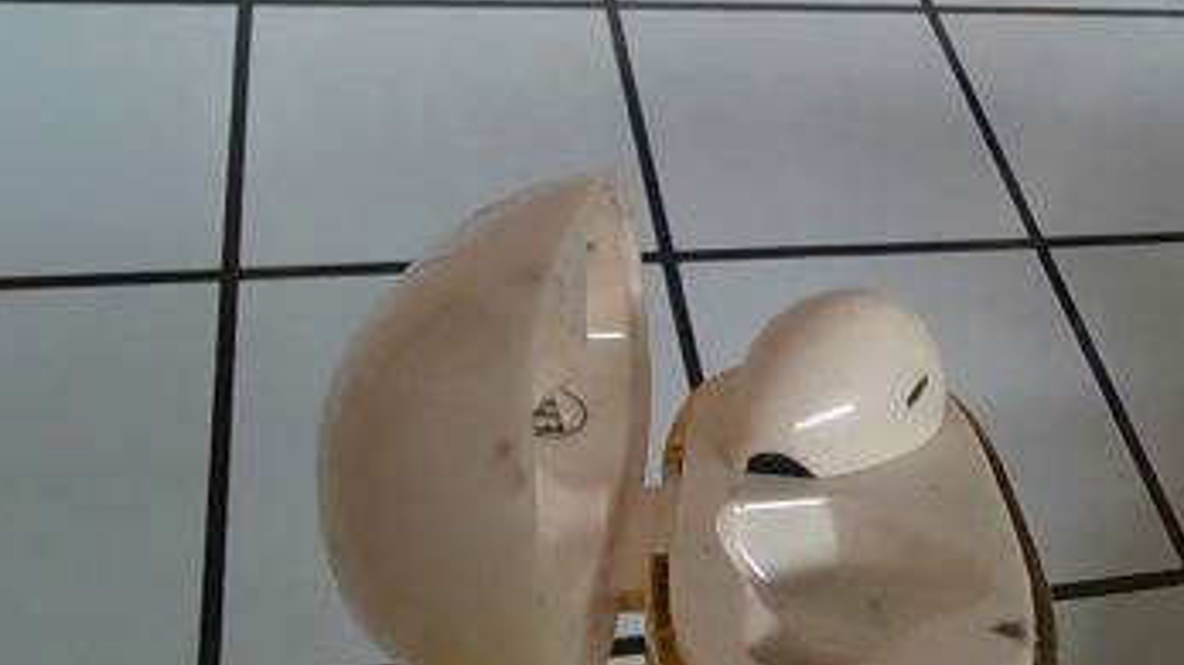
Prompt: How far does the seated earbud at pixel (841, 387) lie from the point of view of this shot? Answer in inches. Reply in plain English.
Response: The depth is 3.5 inches.

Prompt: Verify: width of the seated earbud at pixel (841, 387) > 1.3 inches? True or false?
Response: False

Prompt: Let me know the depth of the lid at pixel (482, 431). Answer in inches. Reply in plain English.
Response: Somewhere near 2.4 inches.

